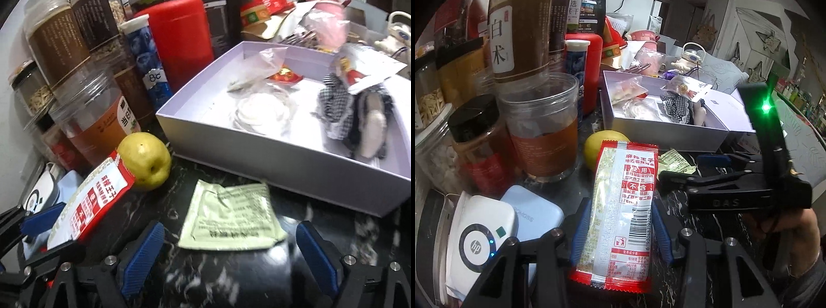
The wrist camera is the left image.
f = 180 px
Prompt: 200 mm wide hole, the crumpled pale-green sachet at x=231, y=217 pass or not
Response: Yep.

